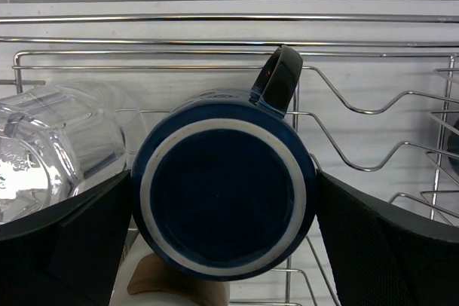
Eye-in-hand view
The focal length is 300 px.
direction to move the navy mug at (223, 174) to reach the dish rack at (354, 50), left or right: right
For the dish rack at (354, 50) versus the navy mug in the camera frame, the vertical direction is up.
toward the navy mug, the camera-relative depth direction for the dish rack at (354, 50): closer
